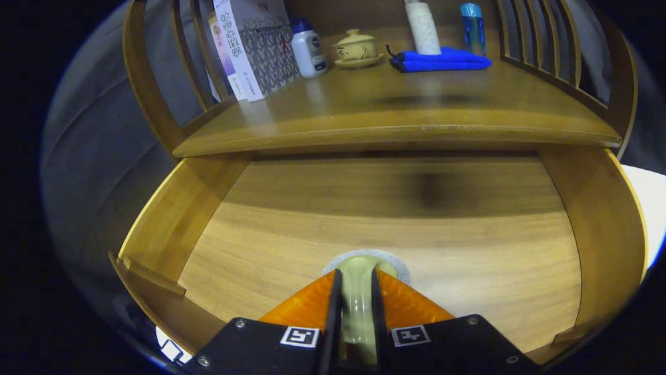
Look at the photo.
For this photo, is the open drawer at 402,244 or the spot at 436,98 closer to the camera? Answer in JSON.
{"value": "spot at 436,98"}
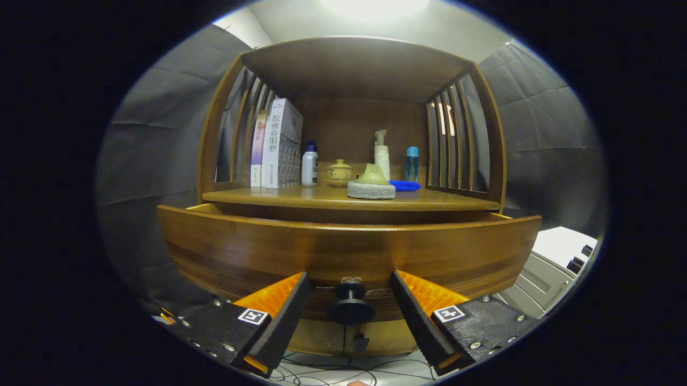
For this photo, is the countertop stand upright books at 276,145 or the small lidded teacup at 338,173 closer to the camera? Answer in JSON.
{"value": "countertop stand upright books"}
